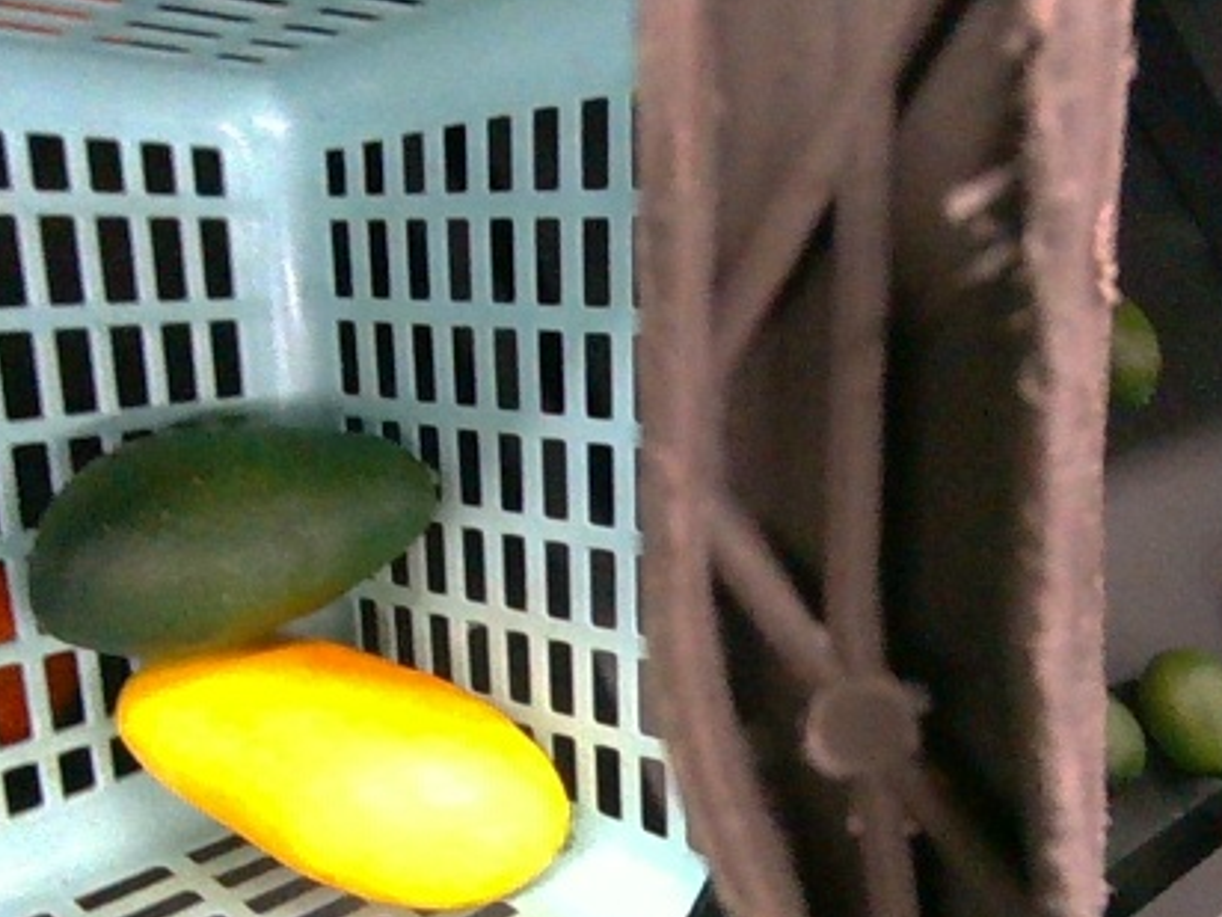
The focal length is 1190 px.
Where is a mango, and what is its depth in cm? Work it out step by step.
Position in the image: (345, 770)
Edges: (127, 685), (560, 848)
Size in the image = √((560 - 127)² + (848 - 685)²) = 463 px
Actual size ≈ 11.4 cm
Distance = focal length · actual size / size in the image = 1190 · 11.4 / 463 = 29.3 cm
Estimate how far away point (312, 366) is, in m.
0.327
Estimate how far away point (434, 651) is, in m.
0.328
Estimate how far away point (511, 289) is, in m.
0.280
